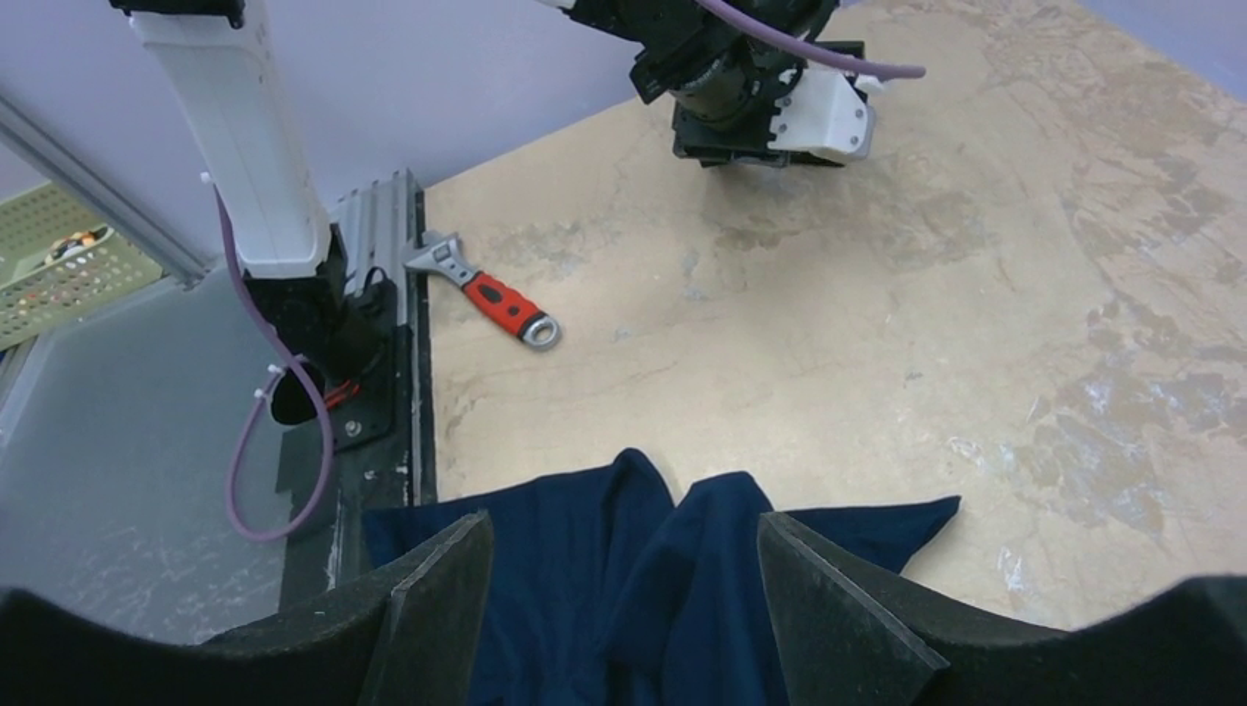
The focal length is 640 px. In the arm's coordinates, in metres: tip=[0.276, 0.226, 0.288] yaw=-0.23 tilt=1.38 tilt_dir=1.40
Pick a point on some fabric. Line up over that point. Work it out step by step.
Fabric: pixel (625, 609)
Spot straight below the gripper: (741, 668)
Gap right in the picture ~ -0.064 m
Gap up in the picture ~ 0.040 m
Picture right, in the arm's axes = (cos(yaw), sin(yaw)) = (cos(-0.23), sin(-0.23)) = (0.974, -0.228)
Picture up, in the arm's axes = (-sin(yaw), cos(yaw)) = (0.228, 0.974)
Move = gap right * picture right + gap up * picture up = -0.064 * (0.974, -0.228) + 0.040 * (0.228, 0.974) = (-0.053, 0.054) m
Target = tip + move = (0.276, 0.226) + (-0.053, 0.054) = (0.223, 0.280) m
Distance to move = sqrt((-0.053)**2 + 0.054**2) = 0.076 m
Lined up before moving (within 0.02 m)? 0.076 >= 0.02, so no
